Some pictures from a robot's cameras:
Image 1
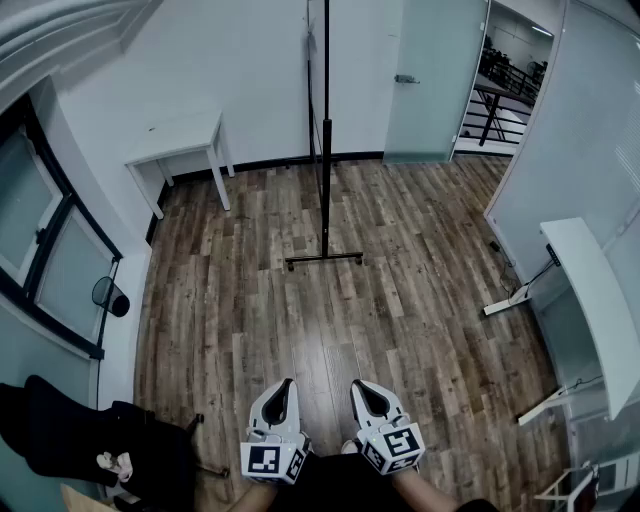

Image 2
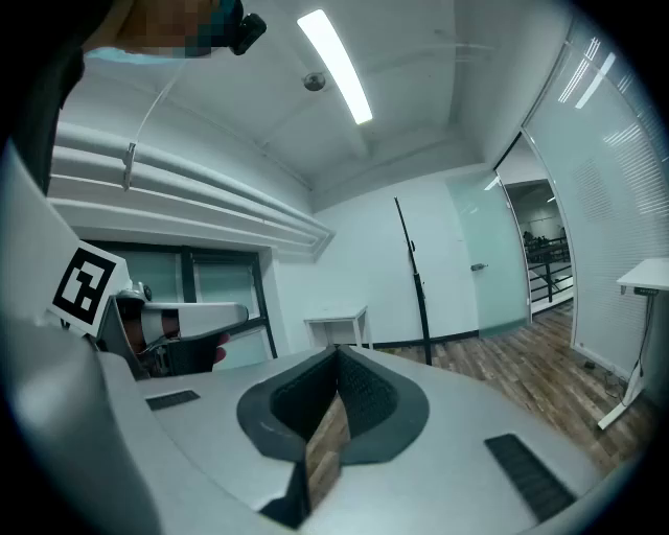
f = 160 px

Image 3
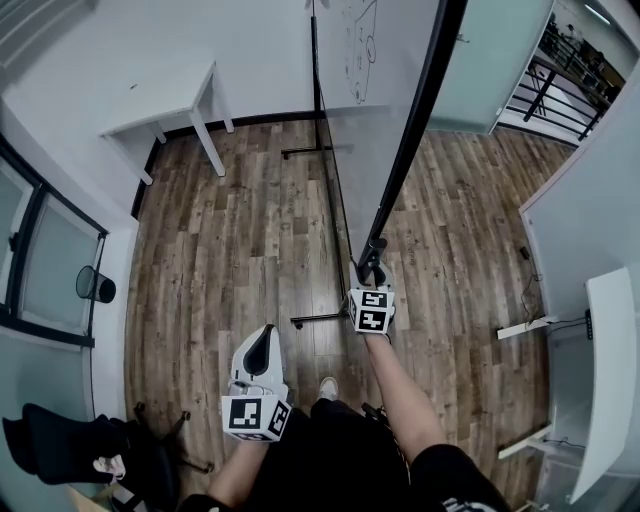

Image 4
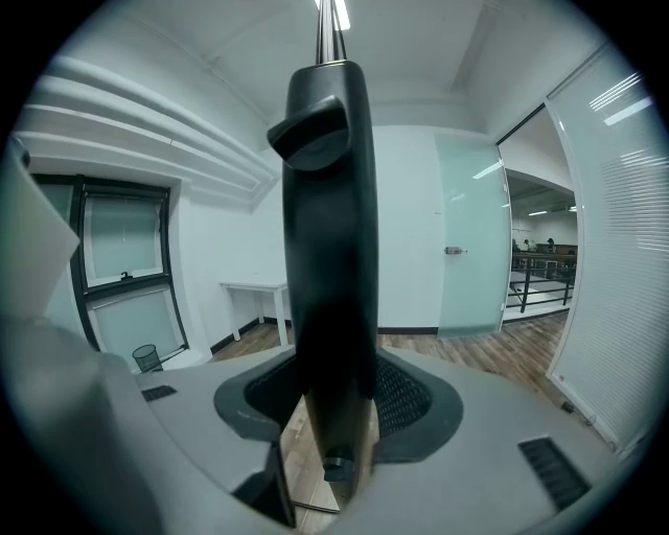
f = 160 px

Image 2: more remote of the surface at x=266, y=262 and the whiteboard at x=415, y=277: The surface at x=266, y=262
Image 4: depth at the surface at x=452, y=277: 5.1 ft
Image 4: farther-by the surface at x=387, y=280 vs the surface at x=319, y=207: 5.6 ft
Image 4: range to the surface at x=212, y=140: 3.3 ft
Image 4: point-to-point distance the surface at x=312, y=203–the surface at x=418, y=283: 6.2 ft
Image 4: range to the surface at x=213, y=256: 5.0 ft
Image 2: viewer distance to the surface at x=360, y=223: 8.5 ft
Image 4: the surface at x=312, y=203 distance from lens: 0.2 ft
